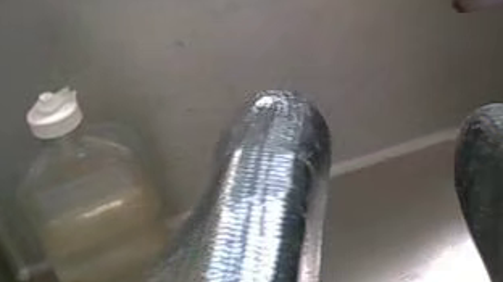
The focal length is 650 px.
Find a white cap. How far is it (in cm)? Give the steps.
Pixel: (55, 115)
Endpoints: (28, 121), (79, 107)
Apparent span = sqrt((79 - 28)**2 + (121 - 107)**2) = 53 px
True span ~ 2.9 cm
Depth = focal length * true span / apparent span = 650 * 2.9 / 53 = 35.6 cm
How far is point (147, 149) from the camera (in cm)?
48.0
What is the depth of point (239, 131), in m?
0.082
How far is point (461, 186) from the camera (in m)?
0.101
